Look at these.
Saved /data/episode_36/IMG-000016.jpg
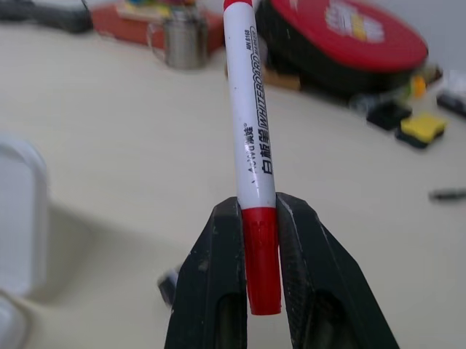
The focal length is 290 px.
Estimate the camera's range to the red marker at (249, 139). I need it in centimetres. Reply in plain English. Roughly 10.2cm.
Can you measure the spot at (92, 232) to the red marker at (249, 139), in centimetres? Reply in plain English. 16.6cm
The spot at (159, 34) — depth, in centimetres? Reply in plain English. Roughly 49.9cm.
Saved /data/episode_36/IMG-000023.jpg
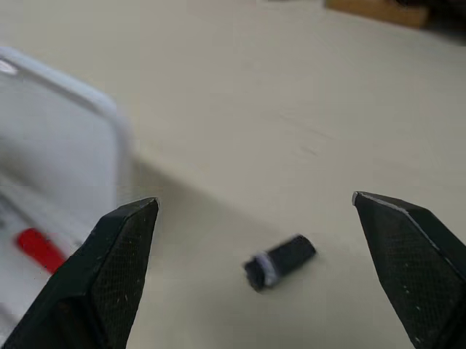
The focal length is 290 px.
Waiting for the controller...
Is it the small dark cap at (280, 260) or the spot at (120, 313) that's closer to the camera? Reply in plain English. The spot at (120, 313) is nearer.
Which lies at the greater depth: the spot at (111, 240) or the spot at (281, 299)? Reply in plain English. That would be the spot at (281, 299).
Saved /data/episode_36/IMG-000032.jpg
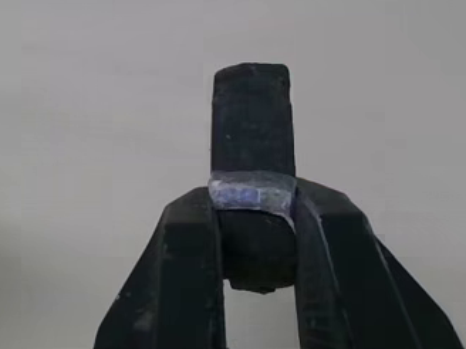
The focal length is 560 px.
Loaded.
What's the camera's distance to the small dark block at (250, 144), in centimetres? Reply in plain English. 9.8cm from the camera.
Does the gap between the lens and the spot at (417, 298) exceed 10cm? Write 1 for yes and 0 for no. 0
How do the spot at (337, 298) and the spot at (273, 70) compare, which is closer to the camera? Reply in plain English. It looks like the spot at (337, 298) is nearer.
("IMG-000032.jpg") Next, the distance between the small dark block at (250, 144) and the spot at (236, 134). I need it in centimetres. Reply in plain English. Roughly 0.3cm.
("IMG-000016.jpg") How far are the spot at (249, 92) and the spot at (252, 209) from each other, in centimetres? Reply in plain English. I'd say 4.5cm.
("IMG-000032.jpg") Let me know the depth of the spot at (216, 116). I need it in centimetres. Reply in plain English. 10.2cm from the camera.
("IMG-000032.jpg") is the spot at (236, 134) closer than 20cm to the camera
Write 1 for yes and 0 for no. 1
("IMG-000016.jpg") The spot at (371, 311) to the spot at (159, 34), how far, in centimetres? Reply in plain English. Somewhere around 54.1cm.
